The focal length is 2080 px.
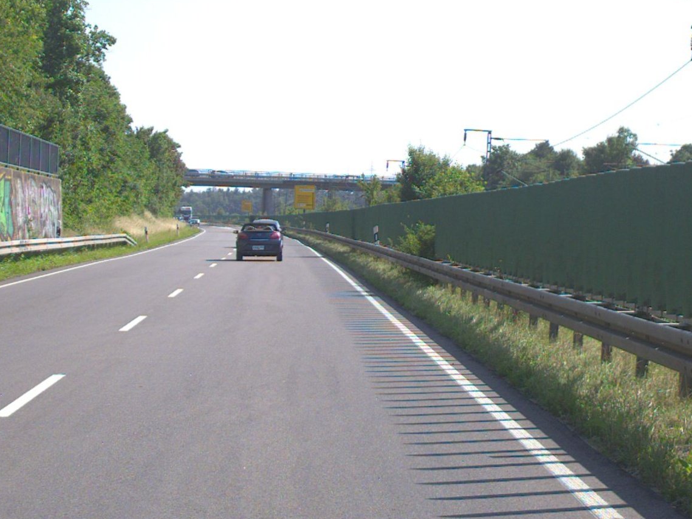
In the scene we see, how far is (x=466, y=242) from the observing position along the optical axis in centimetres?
3886

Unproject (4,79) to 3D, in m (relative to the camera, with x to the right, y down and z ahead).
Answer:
(-10.98, -5.73, 66.77)

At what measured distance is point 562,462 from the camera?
43.6 ft

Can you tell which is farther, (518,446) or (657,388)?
(657,388)

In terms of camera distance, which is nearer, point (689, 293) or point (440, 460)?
point (440, 460)

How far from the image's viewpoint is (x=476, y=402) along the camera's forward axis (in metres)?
17.6

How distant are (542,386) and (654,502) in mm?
7292

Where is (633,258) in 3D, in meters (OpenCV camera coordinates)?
(2.67, -0.01, 19.35)

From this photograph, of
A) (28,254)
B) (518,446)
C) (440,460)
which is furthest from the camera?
(28,254)

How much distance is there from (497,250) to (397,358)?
10577mm

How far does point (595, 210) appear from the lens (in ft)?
72.1

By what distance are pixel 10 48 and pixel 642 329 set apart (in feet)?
170

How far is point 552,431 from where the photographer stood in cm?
1524

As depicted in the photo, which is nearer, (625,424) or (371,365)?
(625,424)

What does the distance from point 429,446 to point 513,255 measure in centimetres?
1650

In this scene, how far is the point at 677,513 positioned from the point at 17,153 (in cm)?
4508

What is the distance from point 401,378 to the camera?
19.7m

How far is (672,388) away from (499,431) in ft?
8.65

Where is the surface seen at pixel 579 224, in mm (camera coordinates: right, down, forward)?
(2599, -389, 23268)

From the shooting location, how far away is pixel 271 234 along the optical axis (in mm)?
72306

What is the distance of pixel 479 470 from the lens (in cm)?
1279

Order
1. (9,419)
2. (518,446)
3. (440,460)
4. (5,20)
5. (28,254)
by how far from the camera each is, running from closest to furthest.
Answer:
1. (440,460)
2. (518,446)
3. (9,419)
4. (28,254)
5. (5,20)

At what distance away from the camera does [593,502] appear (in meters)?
11.4
